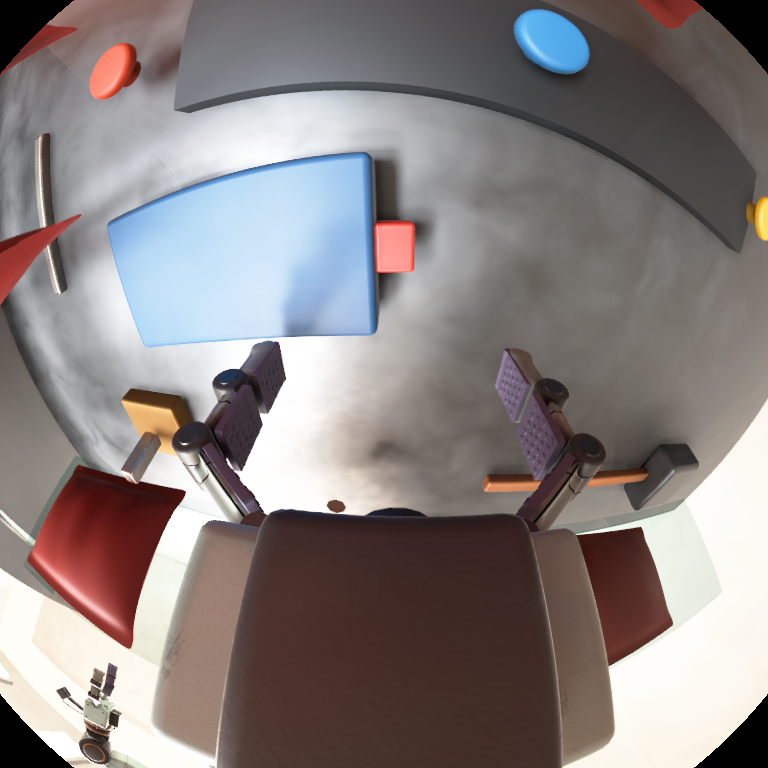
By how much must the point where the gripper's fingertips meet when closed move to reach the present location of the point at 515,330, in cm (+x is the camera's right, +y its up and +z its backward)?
(8.0, 2.4, -3.5)

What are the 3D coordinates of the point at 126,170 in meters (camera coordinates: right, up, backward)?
(-0.166, 0.138, -0.103)

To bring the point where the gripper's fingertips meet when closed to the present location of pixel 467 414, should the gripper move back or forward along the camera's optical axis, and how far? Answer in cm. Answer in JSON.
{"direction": "forward", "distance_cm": 7.9}

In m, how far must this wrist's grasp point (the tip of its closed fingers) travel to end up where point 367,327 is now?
0.022

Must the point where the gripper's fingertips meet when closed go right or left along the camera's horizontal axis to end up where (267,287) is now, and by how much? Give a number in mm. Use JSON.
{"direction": "left", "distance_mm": 61}

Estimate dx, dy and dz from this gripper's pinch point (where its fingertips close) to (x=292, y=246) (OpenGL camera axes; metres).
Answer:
(-0.045, 0.052, 0.019)

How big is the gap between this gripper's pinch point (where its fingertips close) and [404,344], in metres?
0.048

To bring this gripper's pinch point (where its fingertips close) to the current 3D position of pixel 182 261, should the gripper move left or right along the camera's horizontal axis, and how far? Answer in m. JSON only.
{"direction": "left", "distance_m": 0.109}

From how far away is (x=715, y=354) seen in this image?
0.168 meters

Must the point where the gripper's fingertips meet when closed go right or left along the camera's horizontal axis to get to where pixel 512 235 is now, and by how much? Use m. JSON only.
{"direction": "right", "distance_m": 0.067}

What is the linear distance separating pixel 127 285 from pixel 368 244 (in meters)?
0.149

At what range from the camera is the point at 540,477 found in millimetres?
96

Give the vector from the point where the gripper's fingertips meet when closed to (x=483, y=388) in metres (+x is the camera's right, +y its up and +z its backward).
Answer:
(0.067, -0.013, -0.064)

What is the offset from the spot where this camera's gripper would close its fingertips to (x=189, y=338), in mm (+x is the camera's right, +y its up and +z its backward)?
(-120, 17, -10)

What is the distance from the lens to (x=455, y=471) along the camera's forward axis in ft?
0.865

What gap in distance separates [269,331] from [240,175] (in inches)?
3.20

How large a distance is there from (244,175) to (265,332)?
8.1 centimetres

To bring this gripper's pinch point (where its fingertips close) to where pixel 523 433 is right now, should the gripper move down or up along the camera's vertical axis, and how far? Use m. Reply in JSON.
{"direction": "down", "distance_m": 0.030}

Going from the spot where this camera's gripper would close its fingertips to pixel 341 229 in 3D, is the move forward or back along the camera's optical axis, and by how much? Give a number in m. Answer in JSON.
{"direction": "back", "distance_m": 0.024}

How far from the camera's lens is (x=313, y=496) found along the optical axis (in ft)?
0.982
